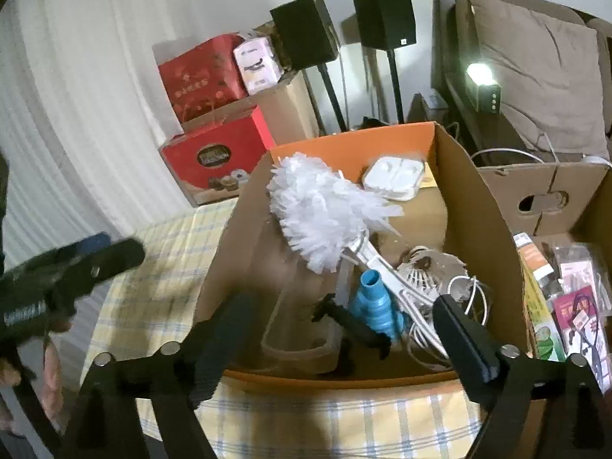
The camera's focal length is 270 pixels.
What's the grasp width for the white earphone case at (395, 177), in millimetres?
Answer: About 63 mm across.
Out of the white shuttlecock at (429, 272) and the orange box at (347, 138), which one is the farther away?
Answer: That's the orange box.
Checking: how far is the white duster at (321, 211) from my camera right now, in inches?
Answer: Looks like 8.9 in.
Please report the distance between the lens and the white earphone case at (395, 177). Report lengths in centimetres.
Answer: The white earphone case at (395, 177) sits about 27.9 cm away.
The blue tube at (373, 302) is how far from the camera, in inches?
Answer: Estimated at 8.3 in.
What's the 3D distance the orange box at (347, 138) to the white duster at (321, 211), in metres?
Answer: I'd say 0.154 m.
